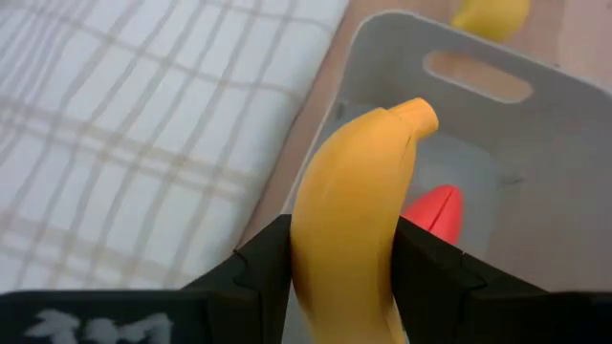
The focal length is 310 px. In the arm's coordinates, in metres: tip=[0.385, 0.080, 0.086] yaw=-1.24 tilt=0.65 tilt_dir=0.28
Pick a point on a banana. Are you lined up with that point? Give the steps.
Banana: at (354, 215)
Spot straight below the gripper: (336, 223)
Error right in the picture ≈ 0.002 m
Error up in the picture ≈ -0.001 m
Picture right, in the arm's axes = (cos(yaw), sin(yaw)) = (cos(-1.24), sin(-1.24)) = (0.325, -0.946)
Picture up, in the arm's axes = (-sin(yaw), cos(yaw)) = (0.946, 0.325)
Move = error right × picture right + error up × picture up = 0.002 × (0.325, -0.946) + (-0.001) × (0.946, 0.325) = (0.000, -0.002) m
Target = tip + move = (0.385, 0.080) + (0.000, -0.002) = (0.385, 0.078) m
Distance to move = √(0.000² + (-0.002)²) = 0.002 m
Lined up (within 0.02 m)? 0.002 < 0.02, so yes
